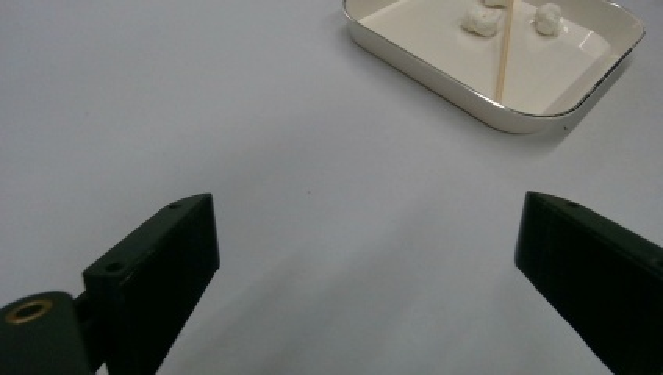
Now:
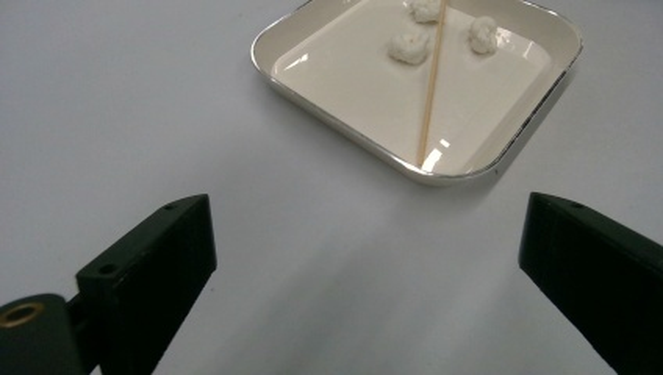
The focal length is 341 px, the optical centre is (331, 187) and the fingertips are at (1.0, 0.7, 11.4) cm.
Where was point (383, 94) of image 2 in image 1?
[459, 56]
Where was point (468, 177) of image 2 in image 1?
[548, 118]
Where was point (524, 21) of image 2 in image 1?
[586, 12]
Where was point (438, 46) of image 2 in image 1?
[508, 23]
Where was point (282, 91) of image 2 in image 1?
[368, 41]
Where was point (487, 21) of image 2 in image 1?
[552, 7]
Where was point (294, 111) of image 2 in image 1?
[376, 63]
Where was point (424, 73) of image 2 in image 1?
[494, 44]
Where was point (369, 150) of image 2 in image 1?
[448, 97]
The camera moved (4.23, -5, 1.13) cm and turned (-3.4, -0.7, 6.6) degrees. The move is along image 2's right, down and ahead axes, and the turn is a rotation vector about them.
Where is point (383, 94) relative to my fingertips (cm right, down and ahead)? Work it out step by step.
Same point in image 1: (459, 56)
Lens distortion: small
With the camera's turn undone = (459, 56) rotated by (3.4, 0.7, -6.6) degrees = (450, 17)
Disparity in y = 17 - 94 = -77 px
Pixels from centre = 17 - 187 = -170 px
Depth = (focal length · move down - pixels from centre · move ahead) / disparity = (341 · (-5) - (-170) · 1.13) / (-77) = (-1705 - (-192.1)) / (-77) = -1512.9 / (-77) = 19.6 cm
Right of the camera = (x - centre x) · depth / focal length = (383 - 331) · 19.6 / 341 = 3.0 cm
Down from the camera = (y - centre y) · depth / focal length = (94 - 187) · 19.6 / 341 = -5.3 cm
Offset = (right, down, depth) - fingertips = (3.0, -5.3, 19.6) - (1.0, 0.7, 11.4) = (2.0, -6.0, 8.2) cm
If I closed now, would that point be between the fingertips? no
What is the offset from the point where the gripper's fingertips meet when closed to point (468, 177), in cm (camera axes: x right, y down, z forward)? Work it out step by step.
Same point in image 1: (548, 118)
Lens distortion: small
With the camera's turn undone = (548, 118) rotated by (3.4, 0.7, -6.6) degrees = (547, 71)
Disparity in y = 71 - 177 = -106 px
Pixels from centre = 71 - 187 = -116 px
Depth = (focal length · move down - pixels from centre · move ahead) / disparity = (341 · (-5) - (-116) · 1.13) / (-106) = (-1705 - (-131.08)) / (-106) = -1573.92 / (-106) = 14.8 cm
Right of the camera = (x - centre x) · depth / focal length = (468 - 331) · 14.8 / 341 = 5.9 cm
Down from the camera = (y - centre y) · depth / focal length = (177 - 187) · 14.8 / 341 = -0.4 cm
Offset = (right, down, depth) - fingertips = (5.9, -0.4, 14.8) - (1.0, 0.7, 11.4) = (4.9, -1.1, 3.4) cm
If I closed now, would that point be between the fingertips? no
